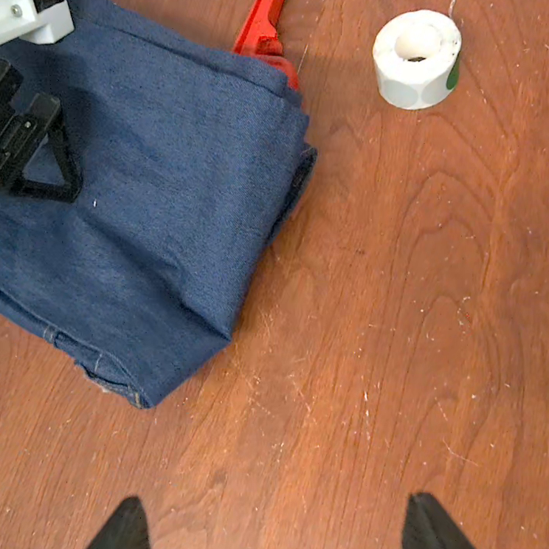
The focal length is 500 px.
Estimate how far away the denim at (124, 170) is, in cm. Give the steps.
True span ≈ 20.6 cm
Edge pixels: (15, 322), (212, 49)
Apparent span = sqrt((212 - 15)^2 + (322 - 49)^2) = 337 px
Distance = focal length * true span / apparent span = 500 * 20.6 / 337 = 30.6 cm
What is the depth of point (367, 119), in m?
0.34
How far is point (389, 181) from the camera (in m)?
0.32
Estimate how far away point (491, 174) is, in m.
0.30
